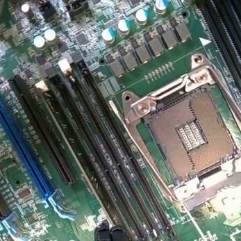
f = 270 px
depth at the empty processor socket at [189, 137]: 8.0 in
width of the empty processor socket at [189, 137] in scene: 1.9 in
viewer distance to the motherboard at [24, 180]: 8.6 in
